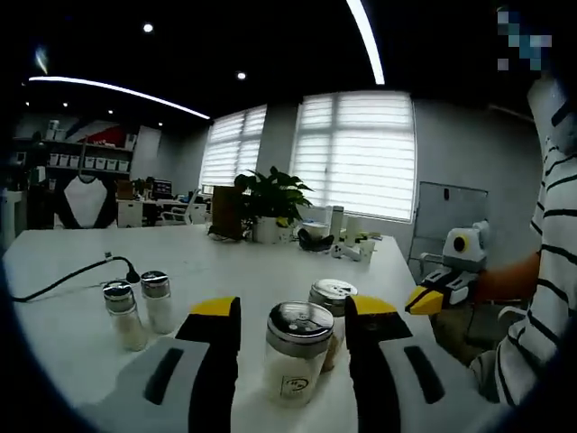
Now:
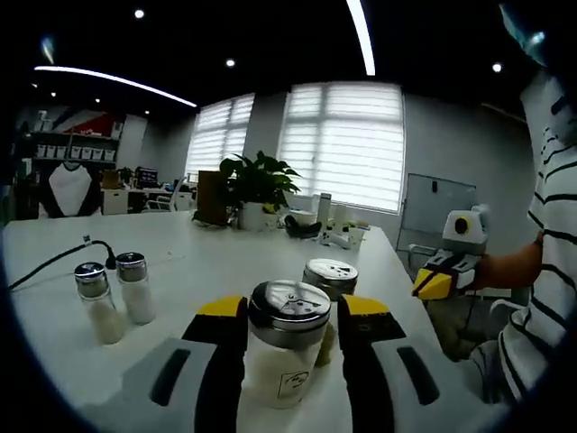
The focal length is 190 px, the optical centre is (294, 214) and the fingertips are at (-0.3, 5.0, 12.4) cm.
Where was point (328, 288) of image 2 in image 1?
[331, 306]
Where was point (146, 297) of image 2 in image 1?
[168, 311]
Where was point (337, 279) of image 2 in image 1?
[338, 298]
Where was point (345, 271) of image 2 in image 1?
[346, 290]
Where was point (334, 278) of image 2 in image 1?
[336, 298]
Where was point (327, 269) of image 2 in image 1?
[330, 289]
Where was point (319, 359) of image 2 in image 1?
[324, 366]
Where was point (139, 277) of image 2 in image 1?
[162, 294]
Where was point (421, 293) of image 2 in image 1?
[413, 309]
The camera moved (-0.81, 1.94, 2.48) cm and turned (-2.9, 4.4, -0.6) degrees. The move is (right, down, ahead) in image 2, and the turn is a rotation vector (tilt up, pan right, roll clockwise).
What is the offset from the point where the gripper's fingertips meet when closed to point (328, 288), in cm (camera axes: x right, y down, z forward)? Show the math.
Same point in image 1: (331, 306)
Lens distortion: small
Without the rotation = (331, 306) rotated by (2.9, -4.4, 0.6) degrees = (315, 294)
Disparity in x = 315 - 328 = -13 px
Pixels from centre = 315 - 294 = 21 px
Depth = (focal length · move right - pixels from centre · move ahead) / disparity = (190 · (-0.81) - 21 · 2.48) / (-13) = (-153.9 - 52.08) / (-13) = -205.98 / (-13) = 15.8 cm
Right of the camera ≈ 3.0 cm
Down from the camera ≈ 6.6 cm
Offset = (right, down, depth) - fingertips = (3.0, 6.6, 15.8) - (-0.3, 5.0, 12.4) = (3.3, 1.6, 3.4) cm
Would the fingertips close on that exact spot? no
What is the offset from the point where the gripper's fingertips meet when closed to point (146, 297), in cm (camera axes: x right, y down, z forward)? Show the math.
Same point in image 1: (168, 311)
Lens distortion: too large to triangulate
Depth ≈ 16.6 cm
Right of the camera ≈ -18.5 cm
Down from the camera ≈ 10.3 cm
Offset = (right, down, depth) - fingertips = (-18.5, 10.3, 16.6) - (-0.3, 5.0, 12.4) = (-18.2, 5.3, 4.2) cm
Would the fingertips close on that exact spot? no
